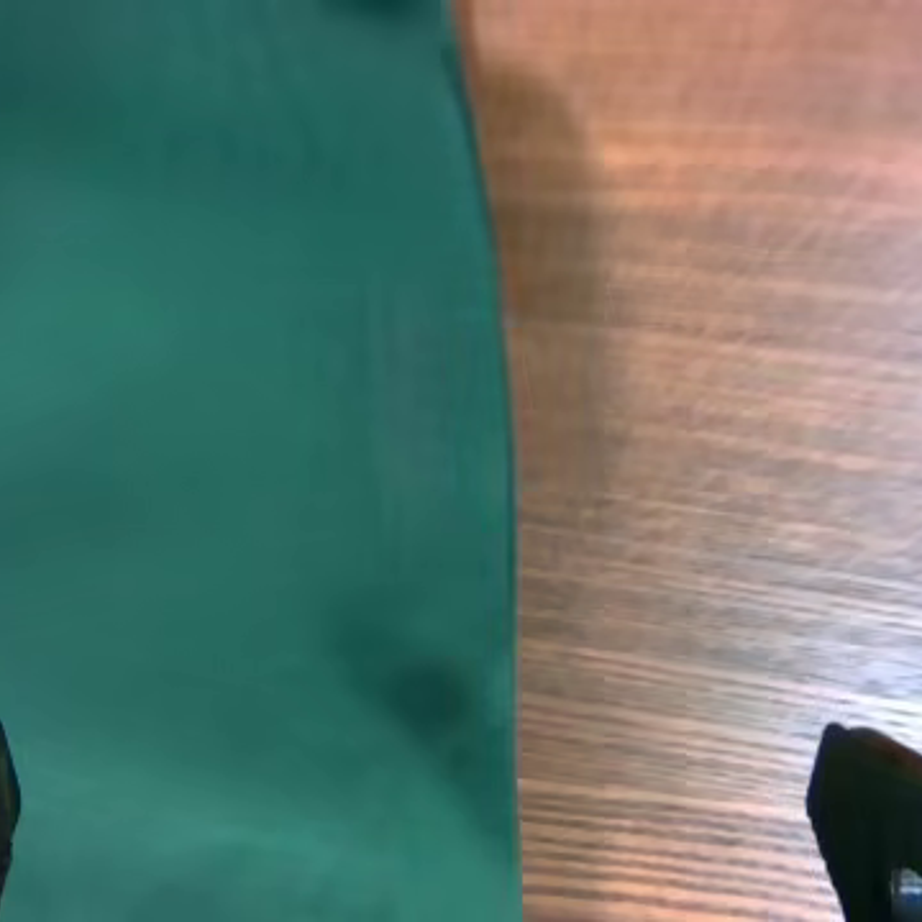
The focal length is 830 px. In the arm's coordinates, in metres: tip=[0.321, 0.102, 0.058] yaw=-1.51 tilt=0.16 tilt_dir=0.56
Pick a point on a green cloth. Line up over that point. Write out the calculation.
Green cloth: at (67, 405)
Where the gripper would land: (461, 532)
Gap right in the picture ≈ -0.078 m
Gap up in the picture ≈ 0.023 m
Picture right, in the arm's axes = (cos(yaw), sin(yaw)) = (cos(-1.51), sin(-1.51)) = (0.061, -0.998)
Picture up, in the arm's axes = (-sin(yaw), cos(yaw)) = (0.998, 0.061)
Move = gap right · picture right + gap up · picture up = -0.078 · (0.061, -0.998) + 0.023 · (0.998, 0.061) = (0.018, 0.079) m
New position = tip + move = (0.321, 0.102) + (0.018, 0.079) = (0.339, 0.181) m
Distance to move = √(0.018² + 0.079²) = 0.081 m
Lined up before the move (within 0.02 m)? 0.081 ≥ 0.02, so no
